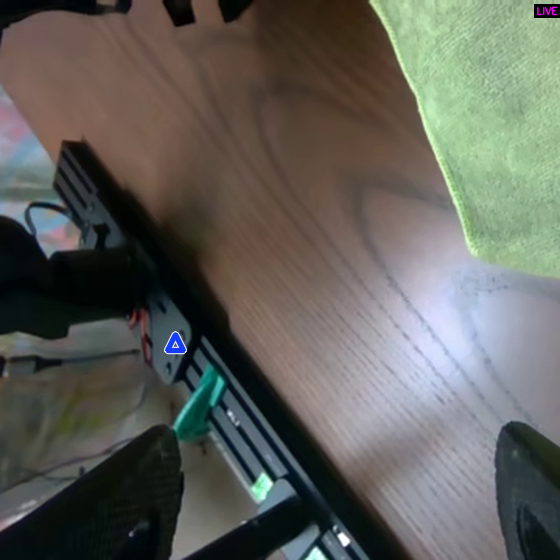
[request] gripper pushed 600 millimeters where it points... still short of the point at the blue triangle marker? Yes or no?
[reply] no
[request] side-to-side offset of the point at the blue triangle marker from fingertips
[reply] left: 129 millimeters
